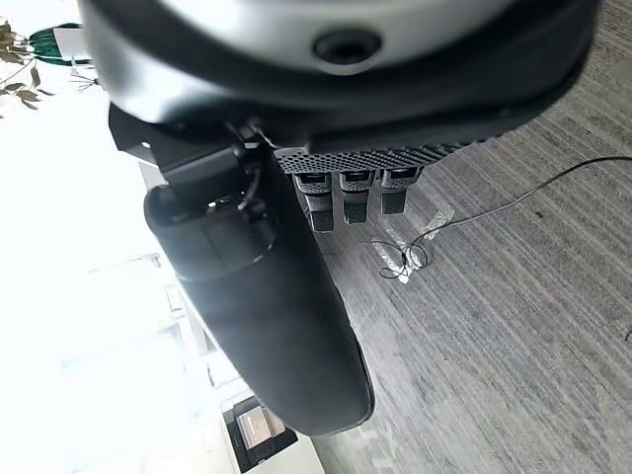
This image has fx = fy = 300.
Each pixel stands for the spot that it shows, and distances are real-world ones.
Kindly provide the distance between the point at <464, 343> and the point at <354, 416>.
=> 35.9 in.
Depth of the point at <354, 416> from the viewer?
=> 3.8 in.
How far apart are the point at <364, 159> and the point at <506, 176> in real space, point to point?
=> 27.0 in.
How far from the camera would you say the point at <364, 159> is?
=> 4.1 in.
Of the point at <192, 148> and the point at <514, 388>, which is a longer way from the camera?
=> The point at <514, 388>.
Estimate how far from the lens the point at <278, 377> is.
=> 3.3 in.
